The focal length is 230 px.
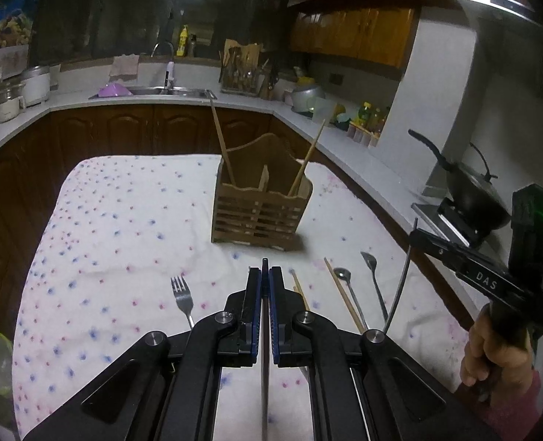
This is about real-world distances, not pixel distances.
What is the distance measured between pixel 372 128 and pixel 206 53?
1.384m

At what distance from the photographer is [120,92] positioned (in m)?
1.014

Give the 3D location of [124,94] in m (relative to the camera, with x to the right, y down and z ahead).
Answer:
(-0.908, -0.787, 1.036)

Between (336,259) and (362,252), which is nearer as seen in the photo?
(336,259)

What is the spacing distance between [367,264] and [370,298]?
0.090 meters

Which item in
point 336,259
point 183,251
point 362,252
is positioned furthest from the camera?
point 362,252

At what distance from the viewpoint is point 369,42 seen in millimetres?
826

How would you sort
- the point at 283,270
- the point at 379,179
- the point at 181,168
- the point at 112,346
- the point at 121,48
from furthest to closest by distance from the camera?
1. the point at 121,48
2. the point at 379,179
3. the point at 181,168
4. the point at 283,270
5. the point at 112,346

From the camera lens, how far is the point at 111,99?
88.7 centimetres

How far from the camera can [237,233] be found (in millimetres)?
378

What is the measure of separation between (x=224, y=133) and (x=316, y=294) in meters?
1.178

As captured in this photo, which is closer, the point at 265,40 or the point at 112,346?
the point at 112,346

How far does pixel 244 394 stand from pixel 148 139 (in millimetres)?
1317

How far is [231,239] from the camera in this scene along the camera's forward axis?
0.386 metres

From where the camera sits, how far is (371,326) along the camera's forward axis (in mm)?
319

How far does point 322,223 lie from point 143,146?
1144 mm

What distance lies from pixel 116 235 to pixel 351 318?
413 mm

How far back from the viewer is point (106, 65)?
1043 millimetres

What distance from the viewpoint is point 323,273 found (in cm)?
39.1

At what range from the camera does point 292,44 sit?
1471 mm

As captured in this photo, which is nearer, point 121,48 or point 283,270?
point 283,270

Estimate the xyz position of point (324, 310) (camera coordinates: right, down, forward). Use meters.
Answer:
(0.083, 0.139, 0.329)

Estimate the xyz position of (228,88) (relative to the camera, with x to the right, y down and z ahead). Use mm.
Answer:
(-302, -963, 1438)
